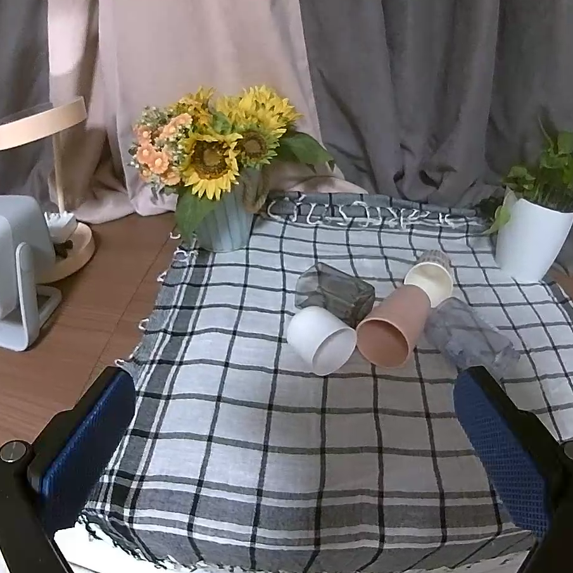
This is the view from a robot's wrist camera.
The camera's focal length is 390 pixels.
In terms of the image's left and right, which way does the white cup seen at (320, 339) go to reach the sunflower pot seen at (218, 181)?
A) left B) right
A
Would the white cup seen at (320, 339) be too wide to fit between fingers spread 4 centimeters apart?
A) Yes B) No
A
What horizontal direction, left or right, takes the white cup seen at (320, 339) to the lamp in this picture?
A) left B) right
A
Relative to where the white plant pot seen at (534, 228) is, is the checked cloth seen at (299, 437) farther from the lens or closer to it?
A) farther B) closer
B
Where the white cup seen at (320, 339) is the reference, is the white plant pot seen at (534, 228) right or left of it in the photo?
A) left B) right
B
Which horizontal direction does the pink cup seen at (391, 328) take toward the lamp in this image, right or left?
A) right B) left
B
